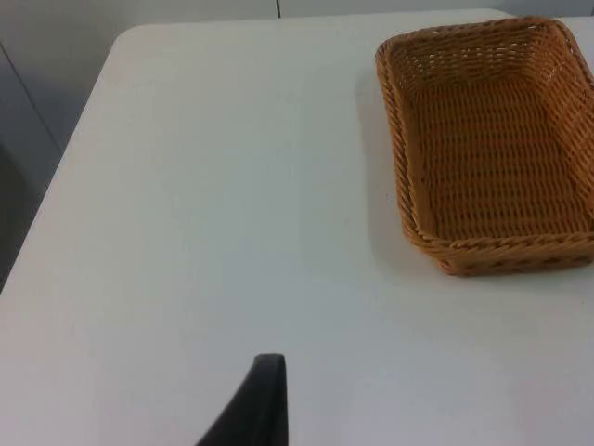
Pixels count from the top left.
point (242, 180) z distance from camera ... 570 millimeters
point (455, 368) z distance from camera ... 422 millimeters
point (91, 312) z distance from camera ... 479 millimeters
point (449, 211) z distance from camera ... 515 millimeters
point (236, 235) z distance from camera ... 523 millimeters
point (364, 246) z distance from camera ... 503 millimeters
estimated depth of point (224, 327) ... 460 millimeters
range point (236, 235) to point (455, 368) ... 223 millimeters
